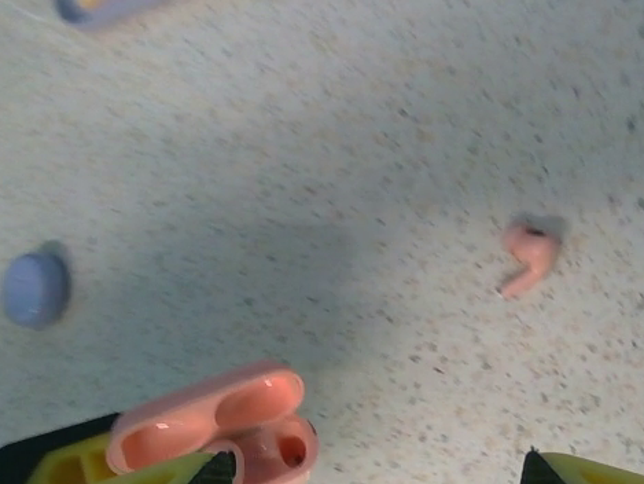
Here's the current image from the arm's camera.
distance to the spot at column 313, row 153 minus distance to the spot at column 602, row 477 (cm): 20.5
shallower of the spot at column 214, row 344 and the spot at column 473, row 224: spot at column 473, row 224
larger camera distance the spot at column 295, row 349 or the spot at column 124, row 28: spot at column 124, row 28
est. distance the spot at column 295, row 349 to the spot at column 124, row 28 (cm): 24.8
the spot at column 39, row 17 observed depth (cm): 42.6
